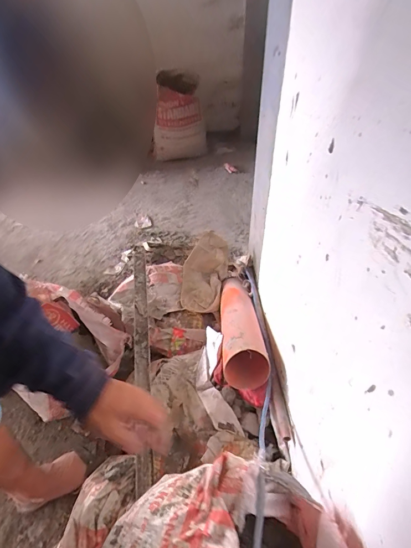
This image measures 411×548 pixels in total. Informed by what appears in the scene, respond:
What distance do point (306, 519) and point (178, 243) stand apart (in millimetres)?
1241

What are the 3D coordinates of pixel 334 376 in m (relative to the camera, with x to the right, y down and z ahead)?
(0.175, 0.138, 0.438)

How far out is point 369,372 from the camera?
341mm

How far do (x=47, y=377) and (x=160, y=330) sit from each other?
0.651m

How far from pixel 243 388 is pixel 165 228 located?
1.147m

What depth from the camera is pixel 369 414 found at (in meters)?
0.344

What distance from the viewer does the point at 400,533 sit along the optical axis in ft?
0.979

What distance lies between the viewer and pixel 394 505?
0.310 metres

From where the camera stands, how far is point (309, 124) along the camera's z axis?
503 mm

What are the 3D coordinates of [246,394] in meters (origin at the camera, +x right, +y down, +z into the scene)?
(0.097, 0.289, 0.770)

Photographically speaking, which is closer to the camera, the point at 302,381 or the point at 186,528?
the point at 186,528

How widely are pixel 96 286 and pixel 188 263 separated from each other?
17.86 inches

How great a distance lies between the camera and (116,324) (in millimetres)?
1008

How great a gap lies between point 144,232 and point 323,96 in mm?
1315

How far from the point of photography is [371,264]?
32.4 cm

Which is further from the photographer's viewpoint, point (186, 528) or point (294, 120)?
point (294, 120)

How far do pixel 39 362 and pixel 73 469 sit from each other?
2.224ft

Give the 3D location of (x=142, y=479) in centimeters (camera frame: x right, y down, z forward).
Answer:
(-13.5, 44.1, 69.3)

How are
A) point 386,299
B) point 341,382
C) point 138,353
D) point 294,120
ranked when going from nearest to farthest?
point 386,299 < point 341,382 < point 294,120 < point 138,353

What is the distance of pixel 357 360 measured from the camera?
36.9 centimetres

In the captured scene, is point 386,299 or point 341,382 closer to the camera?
point 386,299

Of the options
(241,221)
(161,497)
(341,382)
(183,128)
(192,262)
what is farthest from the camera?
(183,128)

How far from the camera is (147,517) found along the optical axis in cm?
46.2
